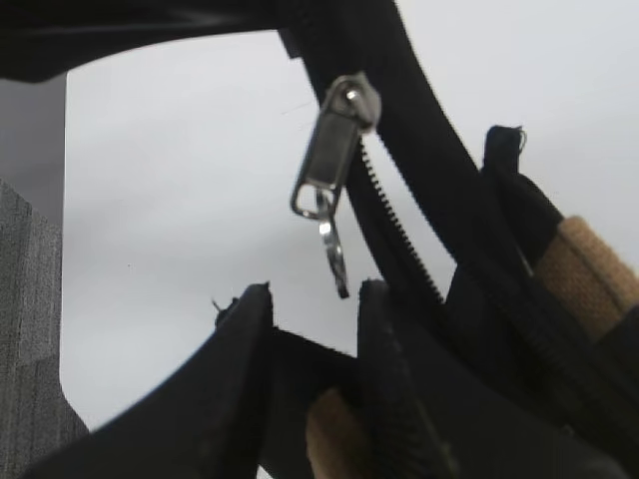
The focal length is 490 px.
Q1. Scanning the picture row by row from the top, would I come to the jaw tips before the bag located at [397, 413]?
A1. yes

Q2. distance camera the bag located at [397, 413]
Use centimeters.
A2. about 8.0 centimetres

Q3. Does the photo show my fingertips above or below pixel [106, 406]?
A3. above

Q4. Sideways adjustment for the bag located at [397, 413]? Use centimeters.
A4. 1.2 centimetres to the right

